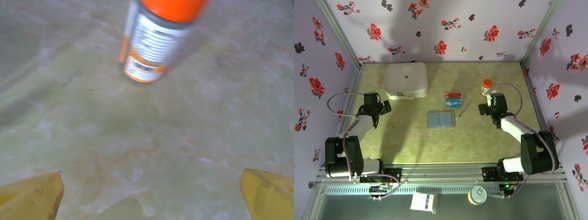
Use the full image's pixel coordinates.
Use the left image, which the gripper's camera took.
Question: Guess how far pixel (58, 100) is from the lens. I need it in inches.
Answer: 6.8 inches.

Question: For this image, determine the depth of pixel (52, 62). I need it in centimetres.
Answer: 18.4 centimetres.

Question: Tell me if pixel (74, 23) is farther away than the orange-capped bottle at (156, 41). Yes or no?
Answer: Yes.

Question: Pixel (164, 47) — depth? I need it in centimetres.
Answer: 14.6 centimetres.

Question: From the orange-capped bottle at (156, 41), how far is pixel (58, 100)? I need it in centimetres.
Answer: 10.8 centimetres.

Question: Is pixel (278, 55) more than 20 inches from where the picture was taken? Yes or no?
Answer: No.

